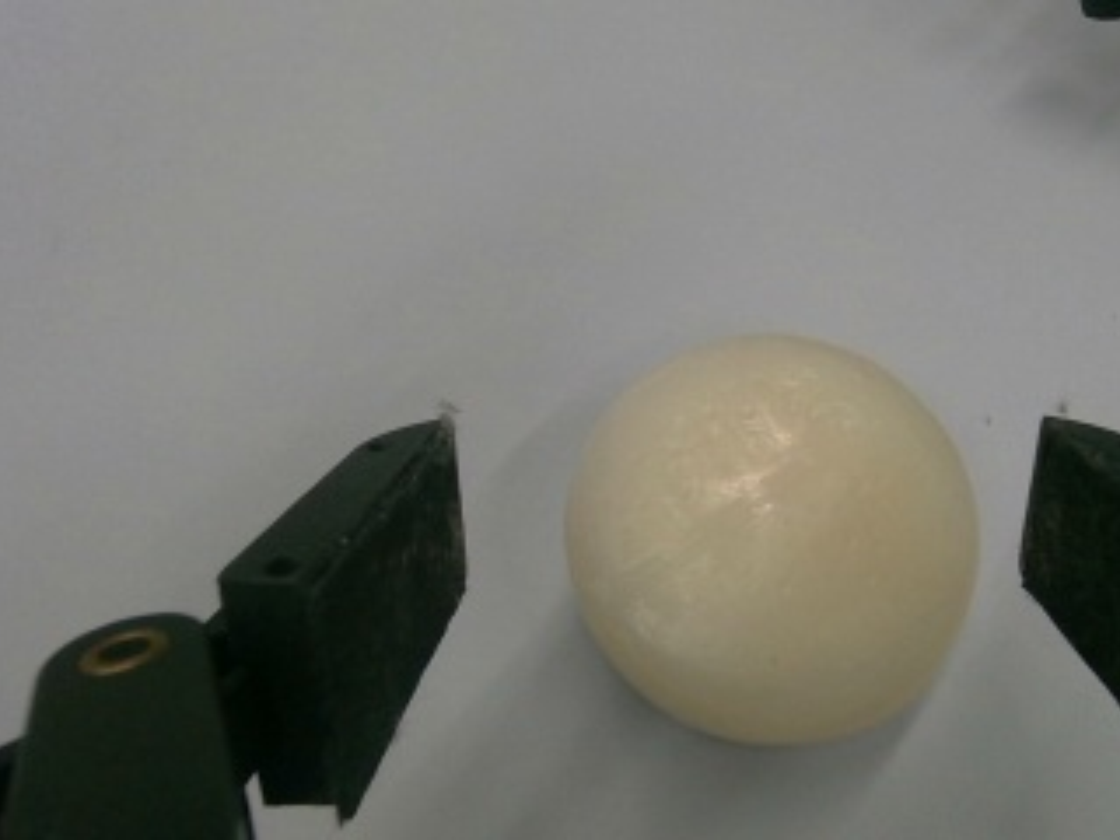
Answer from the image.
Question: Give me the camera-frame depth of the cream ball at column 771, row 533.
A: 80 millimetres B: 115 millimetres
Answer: B

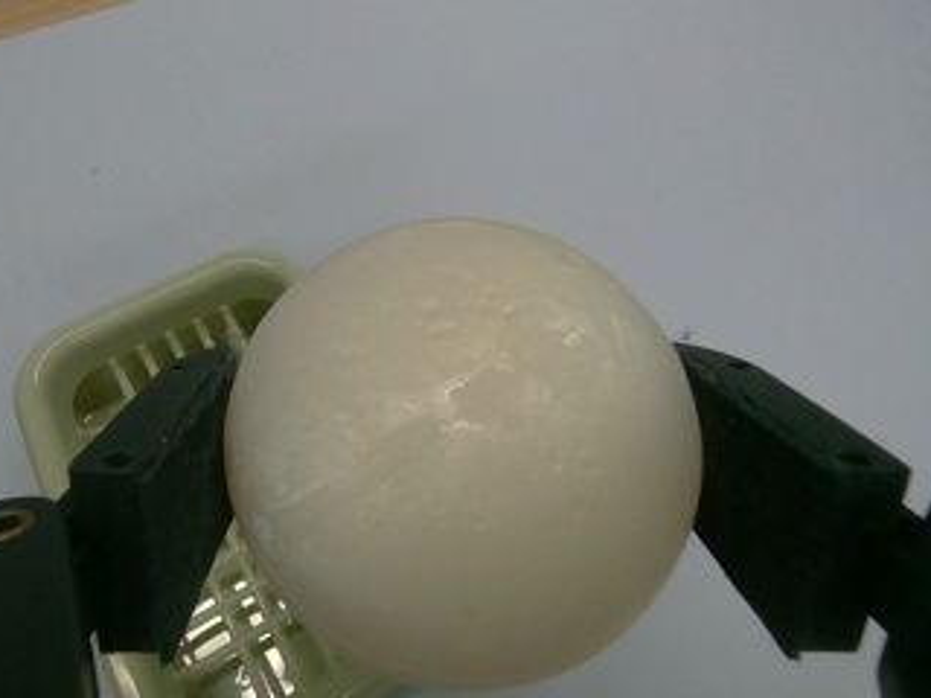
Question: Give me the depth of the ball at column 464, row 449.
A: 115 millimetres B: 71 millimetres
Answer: B

